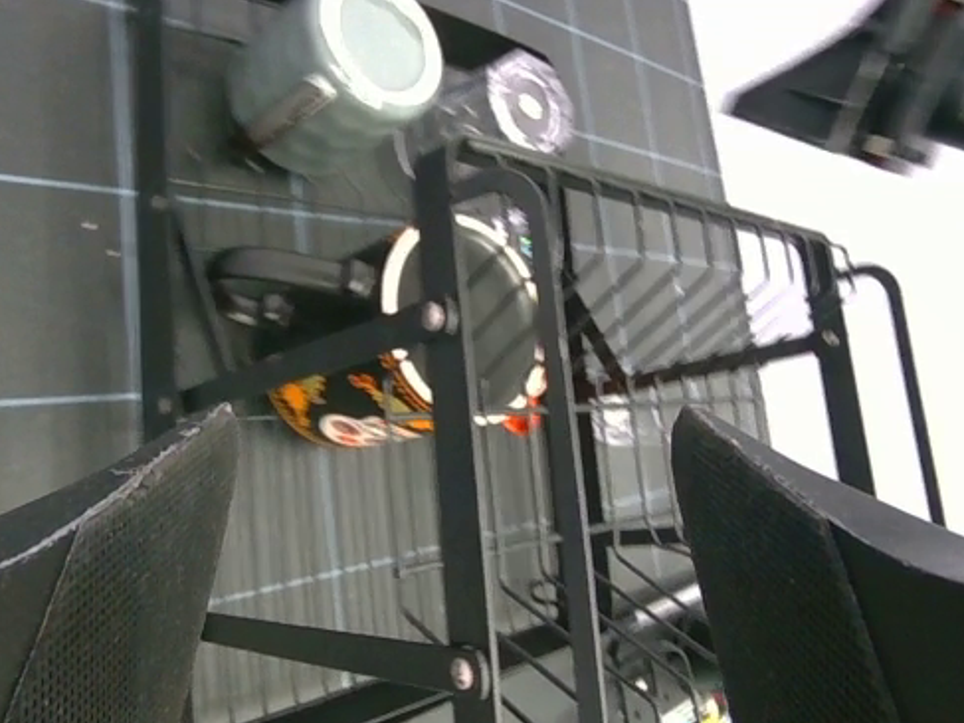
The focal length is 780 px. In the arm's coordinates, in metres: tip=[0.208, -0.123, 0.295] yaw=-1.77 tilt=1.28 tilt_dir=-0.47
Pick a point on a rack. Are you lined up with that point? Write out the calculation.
Rack: at (476, 577)
Spot straight below the gripper: (44, 506)
Offset right in the picture ≈ 0.050 m
Offset up in the picture ≈ -0.029 m
Picture right, in the arm's axes = (cos(yaw), sin(yaw)) = (cos(-1.77), sin(-1.77)) = (-0.198, -0.980)
Picture up, in the arm's axes = (-sin(yaw), cos(yaw)) = (0.980, -0.198)
Move = offset right * picture right + offset up * picture up = 0.050 * (-0.198, -0.980) + (-0.029) * (0.980, -0.198) = (-0.038, -0.043) m
Target = tip + move = (0.208, -0.123) + (-0.038, -0.043) = (0.170, -0.166) m
Length of the move = sqrt((-0.038)^2 + (-0.043)^2) = 0.057 m
Lined up (within 0.02 m)? 0.057 >= 0.02, so no
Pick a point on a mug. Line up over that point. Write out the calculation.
Mug: at (299, 296)
Spot straight below the gripper: (44, 506)
Offset right in the picture ≈ 0.077 m
Offset up in the picture ≈ 0.098 m
Picture right, in the arm's axes = (cos(yaw), sin(yaw)) = (cos(-1.77), sin(-1.77)) = (-0.198, -0.980)
Picture up, in the arm's axes = (-sin(yaw), cos(yaw)) = (0.980, -0.198)
Move = offset right * picture right + offset up * picture up = 0.077 * (-0.198, -0.980) + 0.098 * (0.980, -0.198) = (0.081, -0.095) m
Target = tip + move = (0.208, -0.123) + (0.081, -0.095) = (0.289, -0.218) m
Length of the move = sqrt(0.081^2 + (-0.095)^2) = 0.125 m
Already lined up (within 0.02 m)? 0.125 >= 0.02, so no
